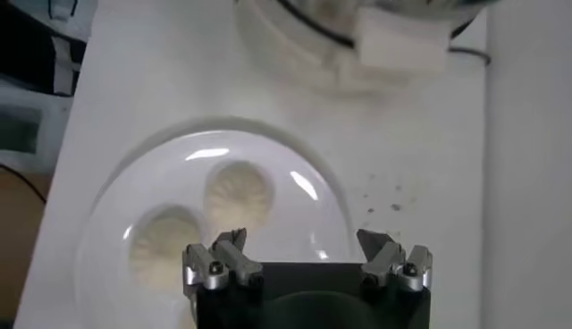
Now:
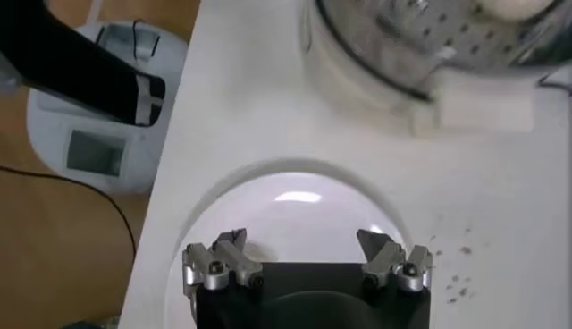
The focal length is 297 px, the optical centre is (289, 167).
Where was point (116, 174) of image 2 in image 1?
[32, 151]
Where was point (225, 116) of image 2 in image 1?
[145, 70]
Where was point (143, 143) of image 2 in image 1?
[63, 114]
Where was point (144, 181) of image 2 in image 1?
hidden
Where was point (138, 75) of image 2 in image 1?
[53, 36]
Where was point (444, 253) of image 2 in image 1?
[376, 210]
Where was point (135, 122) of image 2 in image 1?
[53, 91]
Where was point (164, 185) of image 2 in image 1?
[71, 147]
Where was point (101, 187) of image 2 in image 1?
[10, 164]
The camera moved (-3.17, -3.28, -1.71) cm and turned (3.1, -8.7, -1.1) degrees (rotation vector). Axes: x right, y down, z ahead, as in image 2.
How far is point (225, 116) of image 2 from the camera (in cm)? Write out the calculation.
In image 1: (145, 70)
Lens distortion: small
With the camera's turn undone = (145, 70) rotated by (-3.1, 8.7, 1.1) degrees = (201, 90)
Shift in y = 90 - 116 = -26 px
Pixels from centre = 90 - 167 = -77 px
Depth = (focal length × move down - pixels from centre × move ahead) / shift = (297 × (-3.28) - (-77) × (-1.71)) / (-26) = (-974.16 - 131.67) / (-26) = -1105.83 / (-26) = 42.5 cm
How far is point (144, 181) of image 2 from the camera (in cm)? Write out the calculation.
In image 1: hidden, so can't triangulate
Depth ≈ 92.1 cm
